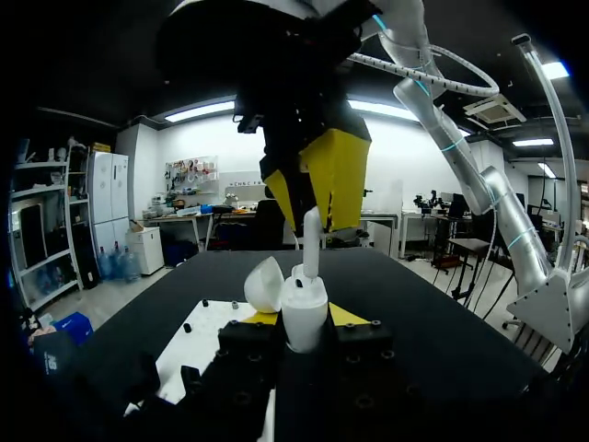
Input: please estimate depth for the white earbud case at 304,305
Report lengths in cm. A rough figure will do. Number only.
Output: 8
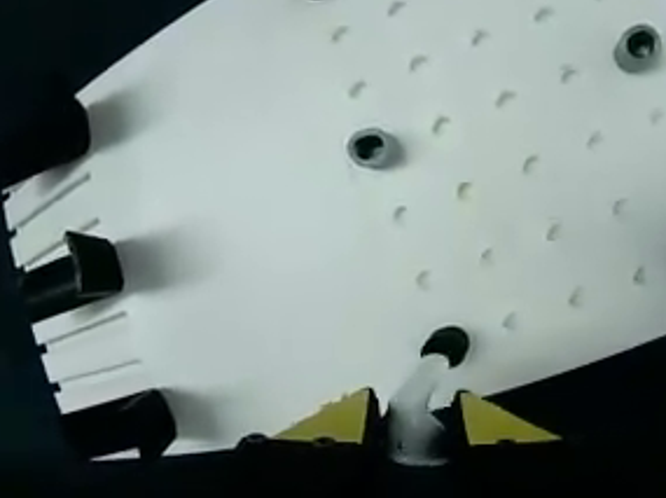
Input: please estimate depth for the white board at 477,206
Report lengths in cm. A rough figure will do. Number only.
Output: 13
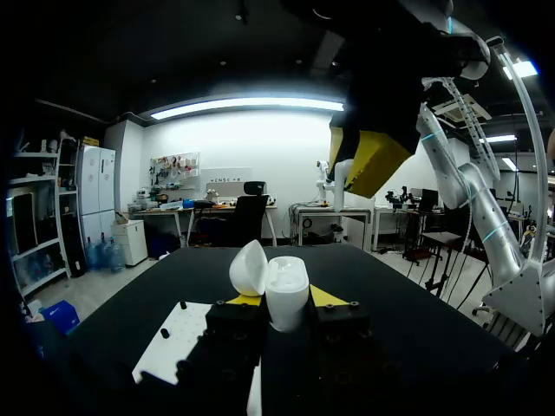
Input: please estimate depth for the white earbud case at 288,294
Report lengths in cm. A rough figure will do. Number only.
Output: 9
